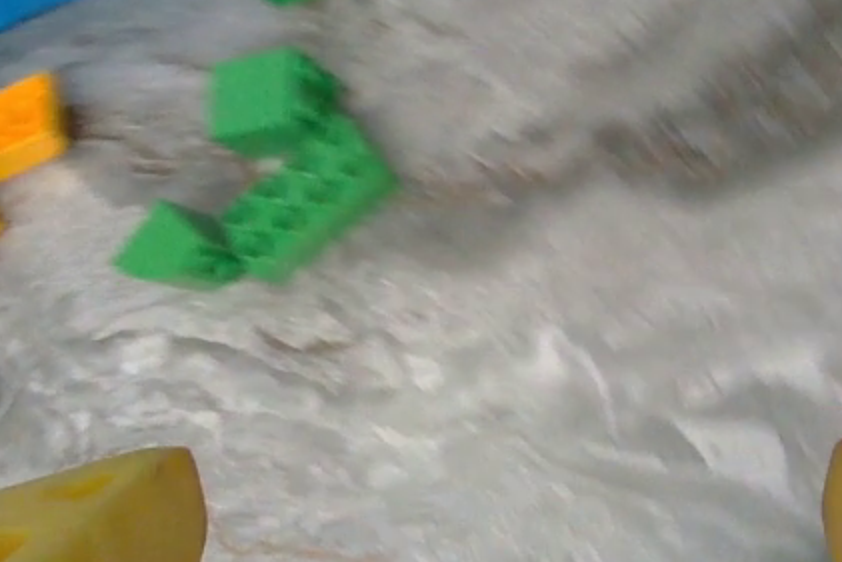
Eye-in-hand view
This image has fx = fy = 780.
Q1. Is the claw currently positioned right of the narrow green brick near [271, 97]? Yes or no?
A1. Yes

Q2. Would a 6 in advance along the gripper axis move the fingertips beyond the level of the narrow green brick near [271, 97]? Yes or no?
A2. No

